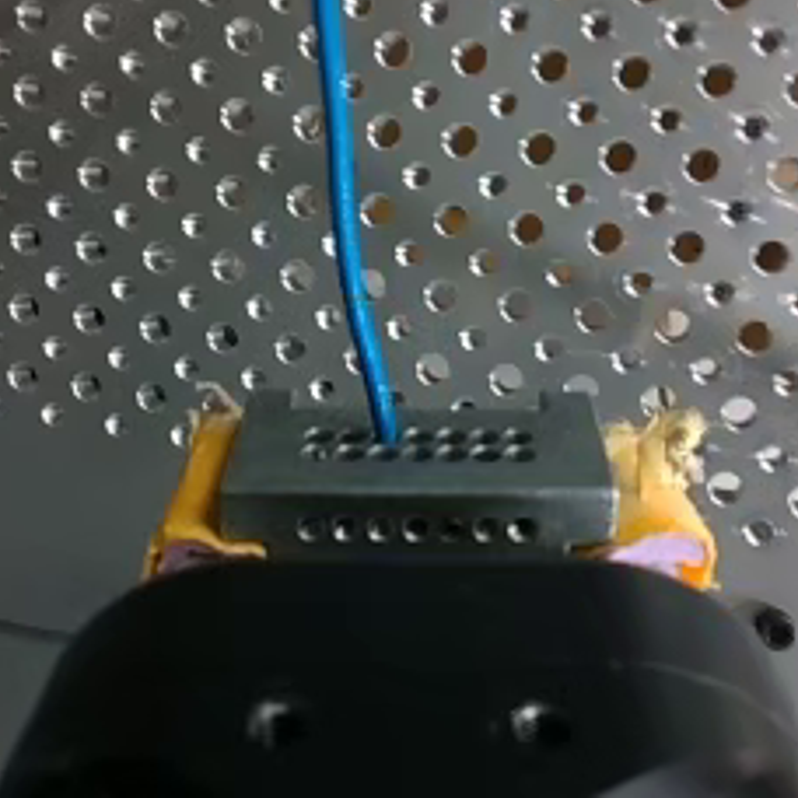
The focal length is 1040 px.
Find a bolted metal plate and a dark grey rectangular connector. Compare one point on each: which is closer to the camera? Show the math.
Bolted metal plate: pixel (757, 183), depth ≈ 25.5 cm
Dark grey rectangular connector: pixel (491, 484), depth ≈ 11.1 cm
Depths: 11.1 < 25.5
Closer to the camera: dark grey rectangular connector
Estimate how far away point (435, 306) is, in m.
0.278
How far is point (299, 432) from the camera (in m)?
0.121
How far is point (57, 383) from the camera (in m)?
0.304
